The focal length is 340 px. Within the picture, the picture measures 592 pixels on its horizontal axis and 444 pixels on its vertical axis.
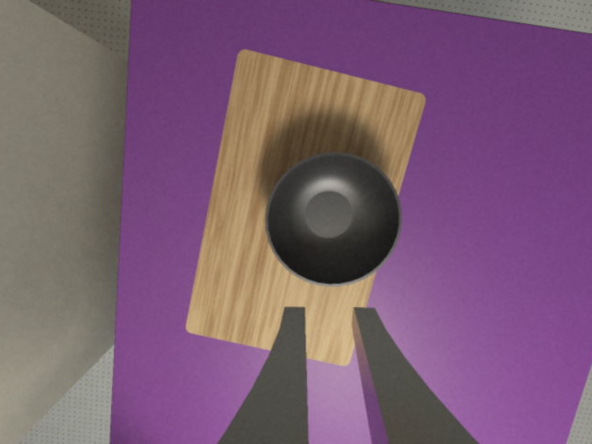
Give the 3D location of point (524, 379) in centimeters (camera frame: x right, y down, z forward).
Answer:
(30.4, 20.9, 45.1)

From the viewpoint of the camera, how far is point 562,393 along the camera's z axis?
17.93 inches

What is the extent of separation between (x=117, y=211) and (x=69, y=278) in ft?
0.752

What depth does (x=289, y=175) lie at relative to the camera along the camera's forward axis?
14.17 inches

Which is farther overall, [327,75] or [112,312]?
[112,312]

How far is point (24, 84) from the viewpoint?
553 millimetres

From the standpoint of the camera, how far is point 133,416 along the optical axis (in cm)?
45.8

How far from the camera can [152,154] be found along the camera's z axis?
1.299 ft

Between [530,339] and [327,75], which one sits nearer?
[327,75]

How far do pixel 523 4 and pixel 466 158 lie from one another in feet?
3.600

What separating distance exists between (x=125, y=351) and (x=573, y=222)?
0.588 metres

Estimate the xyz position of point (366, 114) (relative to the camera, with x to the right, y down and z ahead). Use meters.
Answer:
(0.081, -0.125, 0.389)

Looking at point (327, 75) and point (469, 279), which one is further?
point (469, 279)

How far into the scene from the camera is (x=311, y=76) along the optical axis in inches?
15.02

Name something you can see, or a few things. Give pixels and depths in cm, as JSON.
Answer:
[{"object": "bowl", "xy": [333, 219], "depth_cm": 40.7}]

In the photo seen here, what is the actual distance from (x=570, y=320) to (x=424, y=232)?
0.227 metres

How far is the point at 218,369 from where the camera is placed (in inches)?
17.56

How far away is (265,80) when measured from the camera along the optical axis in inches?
15.03
